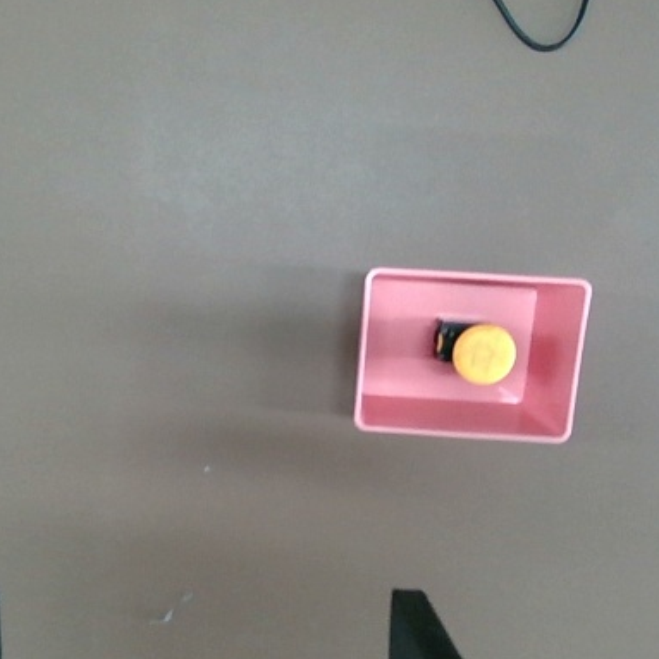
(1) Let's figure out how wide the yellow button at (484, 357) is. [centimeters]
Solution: Around 3.9cm across.
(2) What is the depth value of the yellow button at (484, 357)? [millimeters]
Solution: Roughly 424mm.
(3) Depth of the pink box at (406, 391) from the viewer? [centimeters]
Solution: About 51.4cm from the camera.
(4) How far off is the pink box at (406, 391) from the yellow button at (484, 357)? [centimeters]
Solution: ~9.7cm
